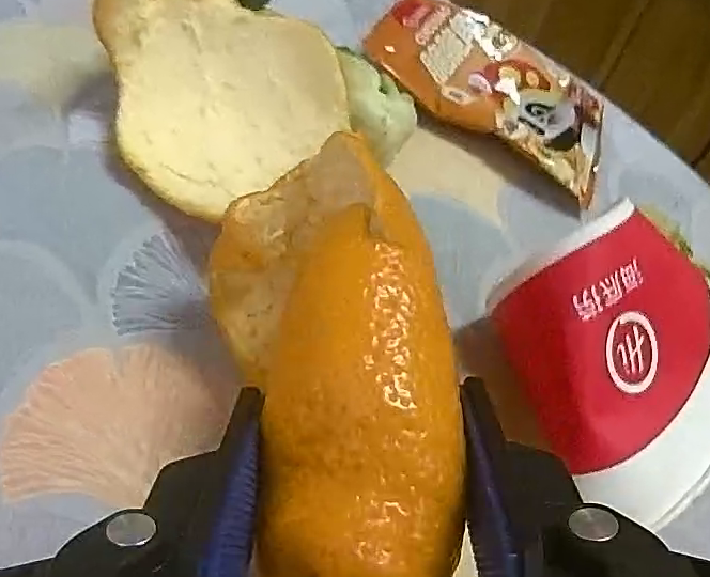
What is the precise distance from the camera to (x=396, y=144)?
20.1 centimetres

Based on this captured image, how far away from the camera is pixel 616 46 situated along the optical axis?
49.6 cm

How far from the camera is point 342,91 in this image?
187 mm

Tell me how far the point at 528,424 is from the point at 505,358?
0.073 feet

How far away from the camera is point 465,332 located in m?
0.181

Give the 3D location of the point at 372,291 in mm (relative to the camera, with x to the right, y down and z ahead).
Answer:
(3, 0, 108)

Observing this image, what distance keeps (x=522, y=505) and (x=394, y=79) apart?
0.176 metres

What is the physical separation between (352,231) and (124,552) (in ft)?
0.219

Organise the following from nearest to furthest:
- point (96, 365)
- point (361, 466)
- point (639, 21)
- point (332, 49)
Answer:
point (361, 466), point (96, 365), point (332, 49), point (639, 21)

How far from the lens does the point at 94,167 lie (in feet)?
0.566

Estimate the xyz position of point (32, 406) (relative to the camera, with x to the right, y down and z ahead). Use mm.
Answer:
(-68, 26, 127)

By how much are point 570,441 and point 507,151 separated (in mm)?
135

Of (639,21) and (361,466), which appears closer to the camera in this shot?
(361,466)

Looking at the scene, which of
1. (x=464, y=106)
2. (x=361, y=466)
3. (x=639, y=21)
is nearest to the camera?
(x=361, y=466)

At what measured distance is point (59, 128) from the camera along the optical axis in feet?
0.580

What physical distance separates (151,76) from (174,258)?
0.056 m

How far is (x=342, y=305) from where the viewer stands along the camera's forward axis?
0.108 metres

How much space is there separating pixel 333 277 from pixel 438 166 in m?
0.126

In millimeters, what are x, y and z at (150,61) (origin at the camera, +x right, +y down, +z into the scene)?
(-60, -65, 177)

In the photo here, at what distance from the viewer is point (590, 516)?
0.079 meters

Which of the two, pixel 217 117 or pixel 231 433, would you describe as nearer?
pixel 231 433

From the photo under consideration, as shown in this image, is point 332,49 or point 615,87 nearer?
point 332,49

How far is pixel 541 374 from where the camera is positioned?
0.498ft
